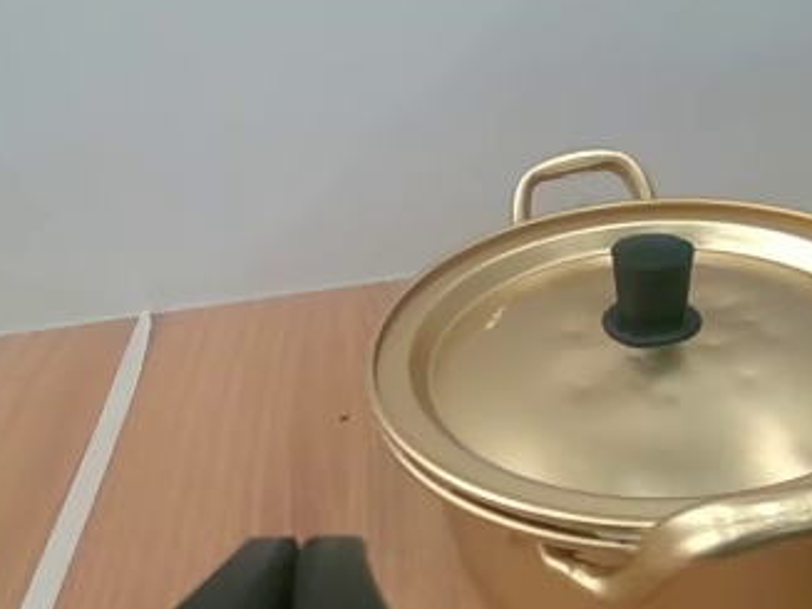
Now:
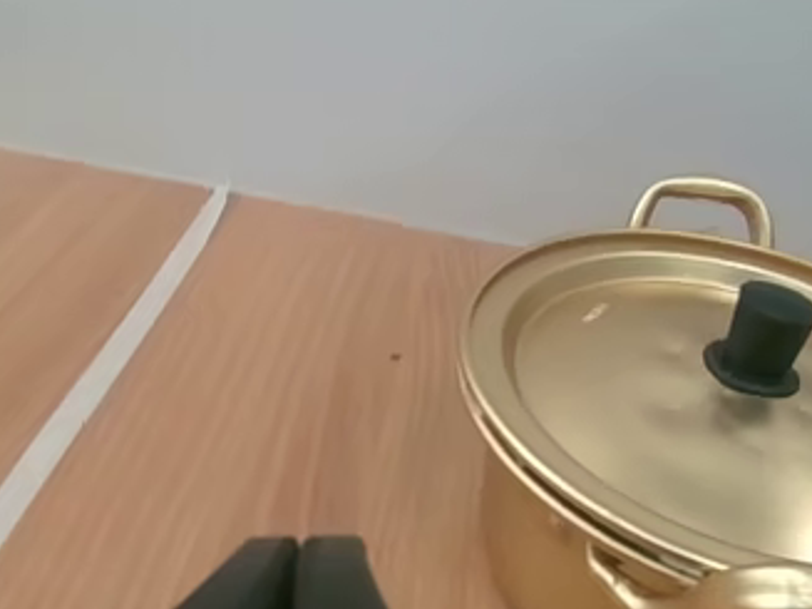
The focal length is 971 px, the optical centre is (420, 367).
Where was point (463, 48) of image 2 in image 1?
[318, 108]
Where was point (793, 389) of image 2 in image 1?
[695, 327]
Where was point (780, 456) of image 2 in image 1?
[698, 396]
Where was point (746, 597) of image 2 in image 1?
[679, 546]
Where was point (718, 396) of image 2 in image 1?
[627, 358]
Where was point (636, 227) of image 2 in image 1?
[514, 224]
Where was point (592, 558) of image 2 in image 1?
[546, 555]
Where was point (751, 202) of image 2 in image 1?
[618, 161]
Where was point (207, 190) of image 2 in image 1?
[132, 319]
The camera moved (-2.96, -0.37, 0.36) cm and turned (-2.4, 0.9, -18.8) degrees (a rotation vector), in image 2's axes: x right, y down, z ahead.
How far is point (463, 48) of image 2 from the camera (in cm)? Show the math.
In image 1: (318, 108)
Lens distortion: small
Corrected for the turn = (318, 108) rotated by (2.4, -0.9, 18.8) degrees = (398, 42)
Parallax in x = 398 − 463 = -65 px
Pixels from centre = 398 − 420 = -22 px
Depth = (focal length × move right − pixels from centre × move ahead) / parallax = (971 × (-2.96) − (-22) × 0.36) / (-65) = (-2874.16 − (-7.92)) / (-65) = -2866.24 / (-65) = 44.1 cm
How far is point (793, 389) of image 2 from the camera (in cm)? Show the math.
In image 1: (695, 327)
Lens distortion: small
Corrected for the turn = (695, 327) rotated by (2.4, -0.9, 18.8) degrees = (684, 375)
Parallax in x = 684 − 793 = -109 px
Pixels from centre = 684 − 420 = 264 px
Depth = (focal length × move right − pixels from centre × move ahead) / parallax = (971 × (-2.96) − 264 × 0.36) / (-109) = (-2874.16 − 95.04) / (-109) = -2969.2 / (-109) = 27.2 cm
